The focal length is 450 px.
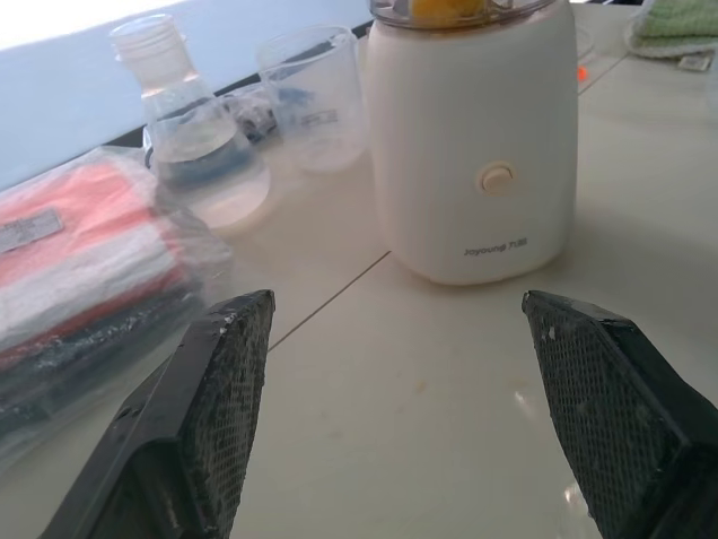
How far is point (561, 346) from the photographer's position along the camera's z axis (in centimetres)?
8.6

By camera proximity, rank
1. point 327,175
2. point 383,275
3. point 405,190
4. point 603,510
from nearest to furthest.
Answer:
point 603,510, point 405,190, point 383,275, point 327,175

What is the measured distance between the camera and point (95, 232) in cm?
33.3

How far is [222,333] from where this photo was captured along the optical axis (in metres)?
0.074

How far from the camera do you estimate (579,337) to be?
0.079m

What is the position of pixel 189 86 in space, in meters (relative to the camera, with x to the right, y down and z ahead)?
(-0.134, -0.145, 0.348)

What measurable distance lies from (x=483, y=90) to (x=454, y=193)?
0.194ft

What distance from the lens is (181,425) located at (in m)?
0.058

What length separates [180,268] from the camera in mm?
301

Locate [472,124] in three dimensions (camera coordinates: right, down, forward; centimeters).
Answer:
(6.0, -7.6, 23.4)

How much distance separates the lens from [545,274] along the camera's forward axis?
11.86 inches

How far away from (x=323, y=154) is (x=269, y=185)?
0.067m

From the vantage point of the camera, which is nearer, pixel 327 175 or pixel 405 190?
pixel 405 190

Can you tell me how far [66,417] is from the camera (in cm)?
28.4

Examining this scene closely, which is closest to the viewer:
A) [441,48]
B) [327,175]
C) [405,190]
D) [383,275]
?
[441,48]

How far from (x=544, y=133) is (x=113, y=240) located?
29.6 cm

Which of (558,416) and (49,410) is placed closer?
(558,416)

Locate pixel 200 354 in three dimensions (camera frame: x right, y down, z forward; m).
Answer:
(-0.025, 0.013, 0.069)

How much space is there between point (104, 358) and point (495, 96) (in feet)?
0.954

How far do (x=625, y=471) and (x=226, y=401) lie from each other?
0.202ft

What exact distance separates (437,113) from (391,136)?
1.31 inches

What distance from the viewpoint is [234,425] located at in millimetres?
72

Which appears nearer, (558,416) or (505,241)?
(558,416)
